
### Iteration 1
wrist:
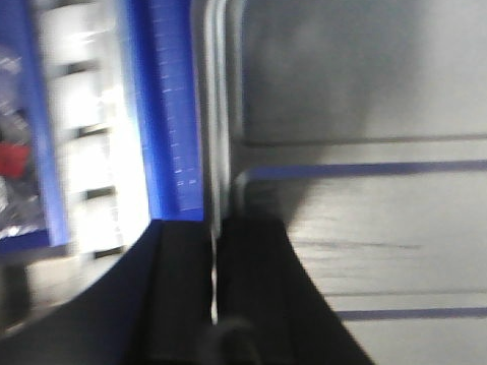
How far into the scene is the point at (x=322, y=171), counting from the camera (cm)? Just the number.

12

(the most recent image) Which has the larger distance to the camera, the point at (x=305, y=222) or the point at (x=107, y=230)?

point at (x=107, y=230)

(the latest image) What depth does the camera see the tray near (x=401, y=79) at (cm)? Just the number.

11


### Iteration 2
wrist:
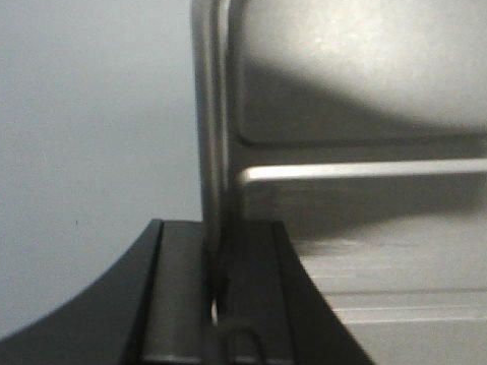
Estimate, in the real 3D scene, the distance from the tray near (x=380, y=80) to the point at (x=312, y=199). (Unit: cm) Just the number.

3

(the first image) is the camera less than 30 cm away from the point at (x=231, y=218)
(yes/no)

Yes.

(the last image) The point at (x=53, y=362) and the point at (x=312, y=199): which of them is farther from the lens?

point at (x=312, y=199)

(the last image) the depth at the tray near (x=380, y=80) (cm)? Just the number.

12

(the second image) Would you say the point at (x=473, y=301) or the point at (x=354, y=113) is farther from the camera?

point at (x=473, y=301)

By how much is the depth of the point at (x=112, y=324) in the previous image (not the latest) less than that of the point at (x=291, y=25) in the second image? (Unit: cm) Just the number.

4

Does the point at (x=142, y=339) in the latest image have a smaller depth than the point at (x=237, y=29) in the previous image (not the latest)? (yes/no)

Yes.

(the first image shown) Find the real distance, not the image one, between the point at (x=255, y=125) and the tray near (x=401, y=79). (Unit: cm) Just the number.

3

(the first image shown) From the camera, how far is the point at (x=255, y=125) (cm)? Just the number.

11

